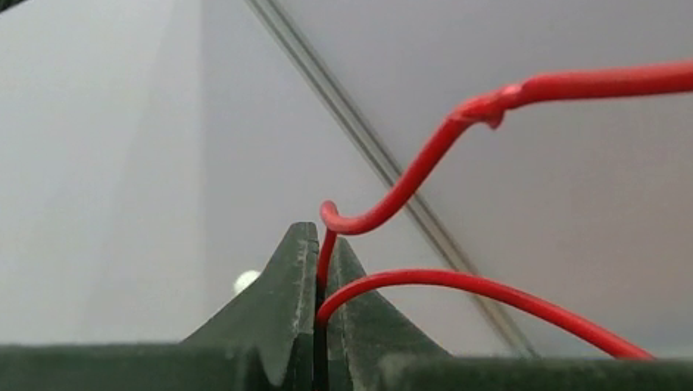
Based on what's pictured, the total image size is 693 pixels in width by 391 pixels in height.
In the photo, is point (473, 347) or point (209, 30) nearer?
point (209, 30)

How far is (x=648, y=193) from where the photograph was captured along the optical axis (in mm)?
881

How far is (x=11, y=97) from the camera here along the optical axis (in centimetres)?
68.3

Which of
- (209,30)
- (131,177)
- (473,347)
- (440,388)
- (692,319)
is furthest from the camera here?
(473,347)

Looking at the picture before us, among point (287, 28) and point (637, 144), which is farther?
point (287, 28)

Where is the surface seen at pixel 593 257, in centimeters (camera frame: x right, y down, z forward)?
(37.7, 9.5, 98.7)

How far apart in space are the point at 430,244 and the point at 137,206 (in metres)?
0.523

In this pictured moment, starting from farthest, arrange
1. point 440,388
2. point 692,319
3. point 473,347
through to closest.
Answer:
point 473,347 > point 692,319 > point 440,388

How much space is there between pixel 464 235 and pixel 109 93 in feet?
2.015

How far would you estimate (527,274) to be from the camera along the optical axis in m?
1.066

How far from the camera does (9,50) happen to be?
69.3cm

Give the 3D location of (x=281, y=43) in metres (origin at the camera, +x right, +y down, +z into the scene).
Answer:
(-0.101, -0.237, 0.975)

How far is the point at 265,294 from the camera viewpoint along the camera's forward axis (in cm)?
10.3

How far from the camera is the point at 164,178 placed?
781mm

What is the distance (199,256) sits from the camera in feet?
2.581

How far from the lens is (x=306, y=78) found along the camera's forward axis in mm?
991

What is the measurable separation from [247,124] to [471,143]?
336mm

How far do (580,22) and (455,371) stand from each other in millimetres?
827

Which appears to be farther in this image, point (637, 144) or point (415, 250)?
point (415, 250)

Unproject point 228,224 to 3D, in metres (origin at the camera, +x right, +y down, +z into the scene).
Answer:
(-0.154, 0.037, 0.828)

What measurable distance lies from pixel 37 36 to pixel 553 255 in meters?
0.800

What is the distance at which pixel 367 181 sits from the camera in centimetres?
101.7

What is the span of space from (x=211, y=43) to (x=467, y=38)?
356 millimetres
